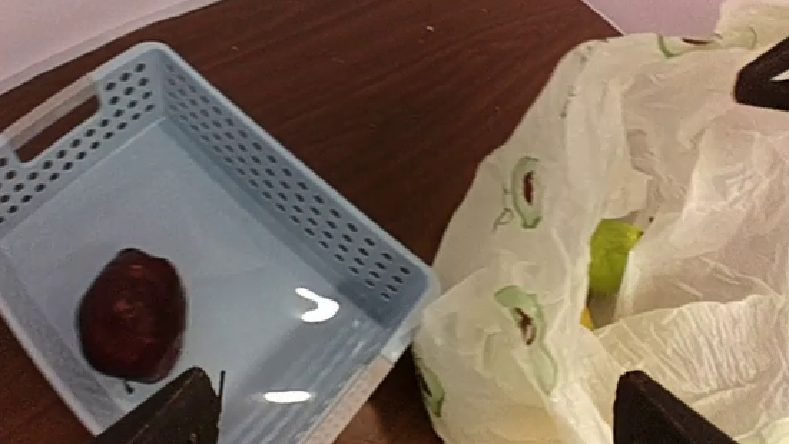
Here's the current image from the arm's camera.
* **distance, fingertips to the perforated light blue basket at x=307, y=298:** 0.268 m.
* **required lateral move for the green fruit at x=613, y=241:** Right.
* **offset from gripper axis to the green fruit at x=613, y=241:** Right 0.162 m and down 0.127 m.
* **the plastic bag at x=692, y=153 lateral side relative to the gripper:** Right.
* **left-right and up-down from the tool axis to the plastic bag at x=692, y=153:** Right 0.176 m and down 0.024 m.
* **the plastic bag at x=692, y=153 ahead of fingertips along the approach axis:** 0.185 m.
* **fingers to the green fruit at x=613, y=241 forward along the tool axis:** 0.241 m.
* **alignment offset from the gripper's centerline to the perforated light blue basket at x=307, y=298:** Left 0.080 m and down 0.153 m.
